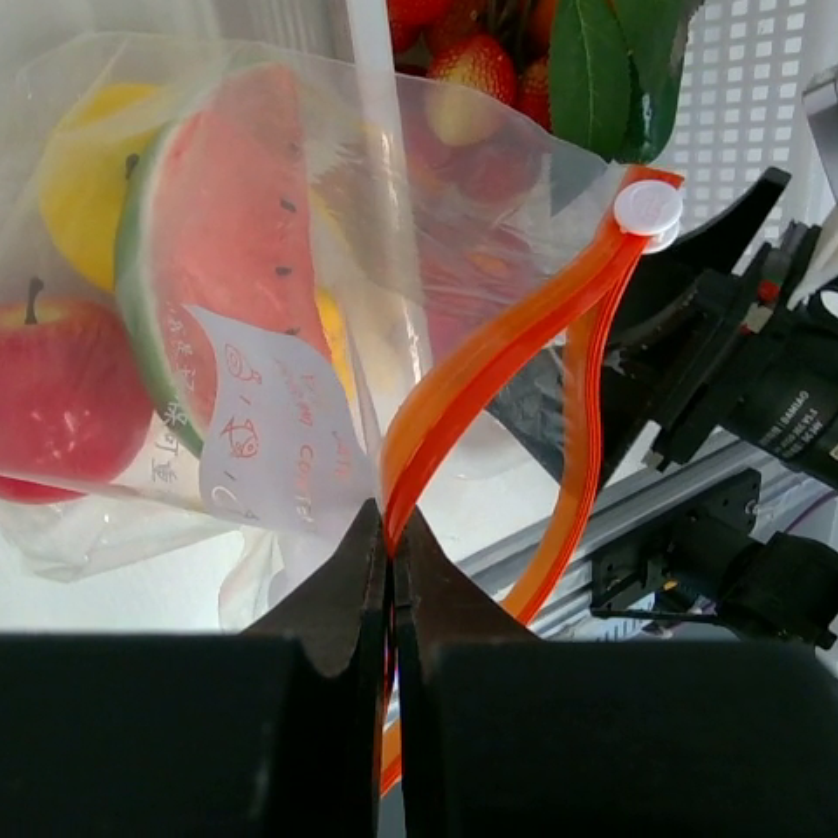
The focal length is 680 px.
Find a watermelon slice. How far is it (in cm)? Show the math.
Location: (213, 227)
Edge pixels: (117, 273), (309, 250)
Size in pixels = √((309 − 117)² + (273 − 250)²) = 193 px
Real size ≈ 6.3 cm
Depth = focal length × real size ÷ size in pixels = 680 × 6.3 ÷ 193 = 22.2 cm
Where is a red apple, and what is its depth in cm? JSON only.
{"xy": [35, 393], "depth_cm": 23.6}
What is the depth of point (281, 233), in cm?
22.7
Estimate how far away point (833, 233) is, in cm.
21.0
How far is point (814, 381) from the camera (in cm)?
24.0
